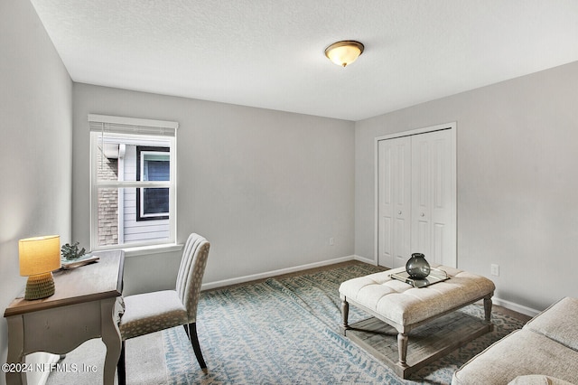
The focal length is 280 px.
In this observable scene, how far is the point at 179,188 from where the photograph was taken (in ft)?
11.4

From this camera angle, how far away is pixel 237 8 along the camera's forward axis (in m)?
1.78

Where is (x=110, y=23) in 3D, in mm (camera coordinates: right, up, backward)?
(-1239, 1170, -1942)

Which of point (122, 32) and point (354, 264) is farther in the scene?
point (354, 264)

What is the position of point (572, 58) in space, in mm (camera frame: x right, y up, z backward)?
(2526, 1197, -2496)

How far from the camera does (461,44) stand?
2232mm

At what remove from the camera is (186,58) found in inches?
97.0

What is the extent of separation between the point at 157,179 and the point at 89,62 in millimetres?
1386

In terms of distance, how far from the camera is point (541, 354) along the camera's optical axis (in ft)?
4.93

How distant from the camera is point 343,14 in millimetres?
1840

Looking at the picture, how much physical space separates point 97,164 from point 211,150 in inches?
50.2

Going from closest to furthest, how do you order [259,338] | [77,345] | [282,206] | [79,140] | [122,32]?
[77,345] < [122,32] < [259,338] < [79,140] < [282,206]

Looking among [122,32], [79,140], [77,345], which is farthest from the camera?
[79,140]

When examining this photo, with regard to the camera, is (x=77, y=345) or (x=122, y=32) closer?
(x=77, y=345)

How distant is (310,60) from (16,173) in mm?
2229

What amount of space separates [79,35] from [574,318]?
394 centimetres

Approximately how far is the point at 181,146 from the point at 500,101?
3693 millimetres

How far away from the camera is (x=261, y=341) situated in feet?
8.01

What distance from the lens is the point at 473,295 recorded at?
7.70 ft

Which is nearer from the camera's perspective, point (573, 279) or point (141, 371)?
point (141, 371)

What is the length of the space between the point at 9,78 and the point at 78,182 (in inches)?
70.4

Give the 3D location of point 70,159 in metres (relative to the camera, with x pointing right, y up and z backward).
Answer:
(-2.25, 0.34, -2.89)

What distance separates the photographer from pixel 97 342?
250cm
